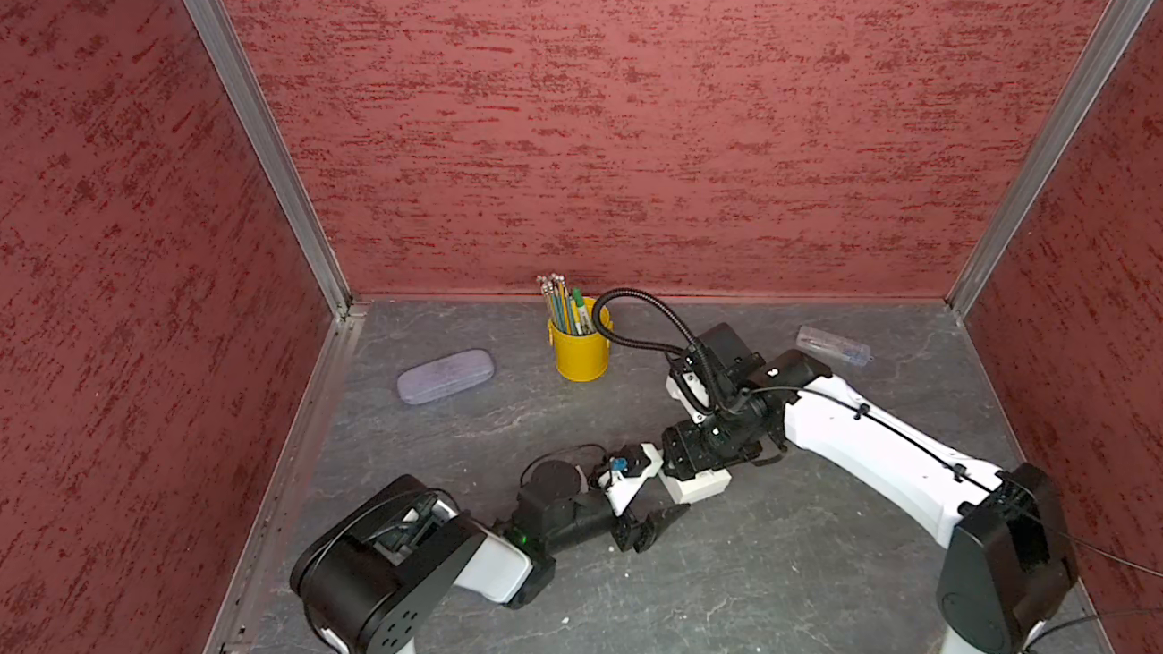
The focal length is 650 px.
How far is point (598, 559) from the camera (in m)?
0.92
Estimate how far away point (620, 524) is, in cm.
80.9
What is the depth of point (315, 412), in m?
1.11
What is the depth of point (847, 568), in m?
0.91
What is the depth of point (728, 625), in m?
0.86
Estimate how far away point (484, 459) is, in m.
1.02
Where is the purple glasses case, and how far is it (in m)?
(428, 379), 1.074 m
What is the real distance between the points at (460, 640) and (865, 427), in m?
0.59
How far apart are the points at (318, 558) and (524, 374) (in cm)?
64.2
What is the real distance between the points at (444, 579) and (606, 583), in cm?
42.0
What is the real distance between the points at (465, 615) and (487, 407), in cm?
34.1
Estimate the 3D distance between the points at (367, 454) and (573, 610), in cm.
41.3
